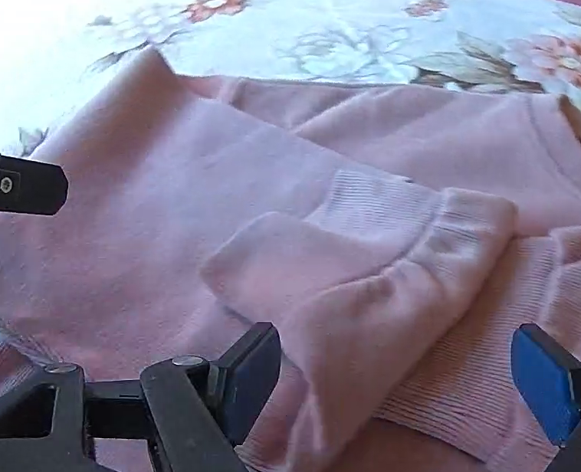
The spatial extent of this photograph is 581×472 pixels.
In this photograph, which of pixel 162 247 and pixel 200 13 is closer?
pixel 162 247

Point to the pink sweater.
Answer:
[548,204]

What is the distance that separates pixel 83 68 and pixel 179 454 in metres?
0.37

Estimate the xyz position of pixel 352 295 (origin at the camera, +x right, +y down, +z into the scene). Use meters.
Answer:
(0.021, 0.021, 0.196)

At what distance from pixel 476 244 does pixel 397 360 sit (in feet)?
0.21

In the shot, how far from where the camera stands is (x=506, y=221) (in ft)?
0.75

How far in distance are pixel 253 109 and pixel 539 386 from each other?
256 mm

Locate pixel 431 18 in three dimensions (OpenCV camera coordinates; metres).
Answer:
(0.104, -0.166, 0.404)

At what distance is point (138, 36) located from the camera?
41.2 cm

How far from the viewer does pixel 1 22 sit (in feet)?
1.51

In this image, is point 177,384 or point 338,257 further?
point 338,257

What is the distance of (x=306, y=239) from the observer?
233 mm

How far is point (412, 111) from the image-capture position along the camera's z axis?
31.1 cm

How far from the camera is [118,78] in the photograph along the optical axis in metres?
0.30

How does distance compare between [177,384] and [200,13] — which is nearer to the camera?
[177,384]

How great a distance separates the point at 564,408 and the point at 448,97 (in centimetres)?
25.9

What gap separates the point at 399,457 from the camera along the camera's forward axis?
17.5 centimetres

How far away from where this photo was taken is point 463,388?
183 millimetres

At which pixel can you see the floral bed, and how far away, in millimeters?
(320,28), 401 millimeters
